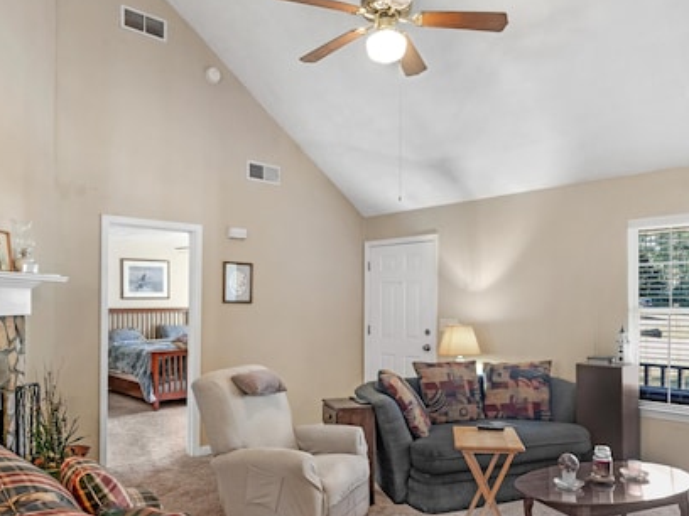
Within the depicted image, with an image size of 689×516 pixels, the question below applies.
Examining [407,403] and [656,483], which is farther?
[407,403]

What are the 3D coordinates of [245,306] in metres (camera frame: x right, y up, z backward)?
(-0.95, -0.47, -5.53)

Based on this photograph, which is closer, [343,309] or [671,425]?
[671,425]

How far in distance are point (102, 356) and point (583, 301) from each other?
12.8 feet

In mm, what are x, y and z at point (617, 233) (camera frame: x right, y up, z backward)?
(2143, 182, -4580)

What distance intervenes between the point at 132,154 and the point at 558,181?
139 inches

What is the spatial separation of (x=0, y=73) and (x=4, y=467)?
3.05 meters

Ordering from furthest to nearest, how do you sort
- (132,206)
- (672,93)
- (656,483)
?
(132,206) > (672,93) > (656,483)

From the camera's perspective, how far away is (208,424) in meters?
3.35

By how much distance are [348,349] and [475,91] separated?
3165 millimetres

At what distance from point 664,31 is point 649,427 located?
9.10 ft

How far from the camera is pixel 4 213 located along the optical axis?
376 centimetres

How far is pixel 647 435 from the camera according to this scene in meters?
4.32

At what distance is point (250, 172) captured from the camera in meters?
5.68

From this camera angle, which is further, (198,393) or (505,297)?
(505,297)

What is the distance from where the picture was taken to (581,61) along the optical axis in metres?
3.84

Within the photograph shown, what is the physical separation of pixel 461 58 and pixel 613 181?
158 cm

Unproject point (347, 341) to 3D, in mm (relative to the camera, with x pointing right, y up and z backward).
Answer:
(29, -948, -6423)

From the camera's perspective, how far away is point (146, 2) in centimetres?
500

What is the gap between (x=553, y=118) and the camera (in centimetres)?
435

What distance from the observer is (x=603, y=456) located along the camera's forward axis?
10.4 ft

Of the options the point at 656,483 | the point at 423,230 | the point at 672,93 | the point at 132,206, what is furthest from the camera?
the point at 423,230

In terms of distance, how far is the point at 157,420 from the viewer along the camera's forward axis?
6.46 metres
